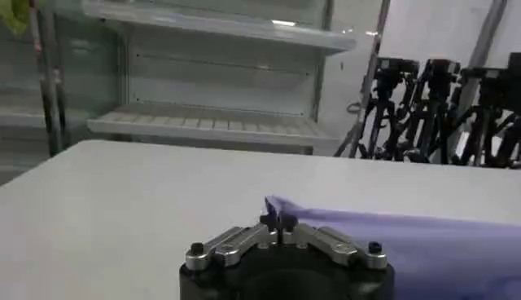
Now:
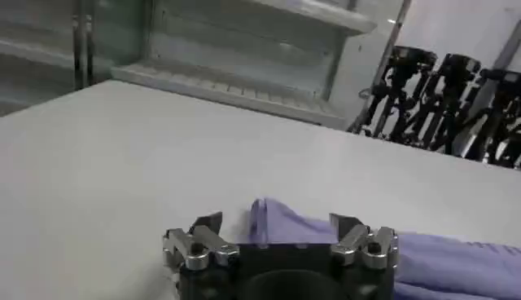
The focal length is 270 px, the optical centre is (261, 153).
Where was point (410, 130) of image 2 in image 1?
[404, 139]
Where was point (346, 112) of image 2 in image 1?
[337, 131]
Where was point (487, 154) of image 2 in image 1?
[483, 150]
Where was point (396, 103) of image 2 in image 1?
[386, 115]
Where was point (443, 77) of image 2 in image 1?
[427, 82]
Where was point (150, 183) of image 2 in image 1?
[133, 282]
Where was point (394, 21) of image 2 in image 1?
[373, 34]
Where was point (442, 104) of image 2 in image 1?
[430, 109]
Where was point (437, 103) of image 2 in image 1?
[425, 109]
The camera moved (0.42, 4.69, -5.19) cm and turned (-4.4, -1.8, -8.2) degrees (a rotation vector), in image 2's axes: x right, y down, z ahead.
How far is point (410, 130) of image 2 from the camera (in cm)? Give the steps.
Match in image 1: (404, 139)
Lens distortion: small
With the camera's turn undone = (404, 139) rotated by (4.4, 1.8, 8.2) degrees = (418, 139)
Shift in y = 139 - 130 = 9 px, too small to triangulate
Estimated depth ≈ 124.7 cm
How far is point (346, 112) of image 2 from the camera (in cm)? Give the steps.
Match in image 1: (337, 131)
Lens distortion: small
With the camera's turn undone = (337, 131) rotated by (4.4, 1.8, 8.2) degrees = (351, 122)
Shift in y = 122 - 112 = 10 px
Pixels from centre = 122 - 153 = -31 px
Depth = (focal length × move down - pixels from centre × move ahead) / shift = (270 × 4.69 - (-31) × (-5.19)) / 10 = (1266.3 - 160.89) / 10 = 1105.41 / 10 = 110.5 cm
